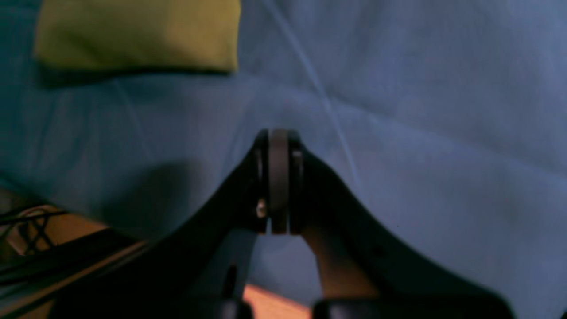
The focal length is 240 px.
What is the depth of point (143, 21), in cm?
17.3
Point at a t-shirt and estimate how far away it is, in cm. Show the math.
Pixel: (137, 35)
Edges: (36, 35), (237, 35)
Span in pixels = 237 - 36 = 201 px
Real span ≈ 14.9 cm
Distance = focal length × real span / span in pixels = 240 × 14.9 / 201 = 17.8 cm
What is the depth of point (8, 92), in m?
0.21
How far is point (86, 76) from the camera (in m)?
0.20
